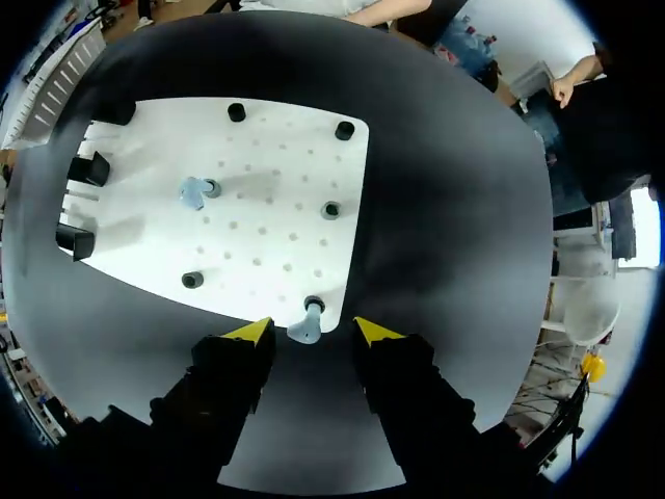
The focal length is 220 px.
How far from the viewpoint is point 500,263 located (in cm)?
18.0

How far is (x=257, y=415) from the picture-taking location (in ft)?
0.45

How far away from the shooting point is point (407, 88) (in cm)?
17.1

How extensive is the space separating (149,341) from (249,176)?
156 mm

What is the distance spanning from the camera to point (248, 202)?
0.451 ft

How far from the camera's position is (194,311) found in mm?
134

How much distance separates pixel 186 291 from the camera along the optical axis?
0.13 meters

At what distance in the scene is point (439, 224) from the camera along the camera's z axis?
0.17 meters

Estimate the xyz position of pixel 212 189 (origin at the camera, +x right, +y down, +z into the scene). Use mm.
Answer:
(-68, -33, 124)

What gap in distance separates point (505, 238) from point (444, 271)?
109 millimetres

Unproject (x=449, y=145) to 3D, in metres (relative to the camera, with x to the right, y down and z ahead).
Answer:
(0.126, -0.096, 0.174)

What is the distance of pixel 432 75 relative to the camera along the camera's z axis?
7.07 inches

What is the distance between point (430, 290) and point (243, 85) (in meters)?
0.24

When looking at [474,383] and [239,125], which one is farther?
[474,383]

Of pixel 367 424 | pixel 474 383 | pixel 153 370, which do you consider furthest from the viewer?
pixel 474 383

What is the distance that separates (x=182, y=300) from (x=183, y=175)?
0.292 ft

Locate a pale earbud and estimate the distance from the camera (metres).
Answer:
(192, 193), 0.101 metres
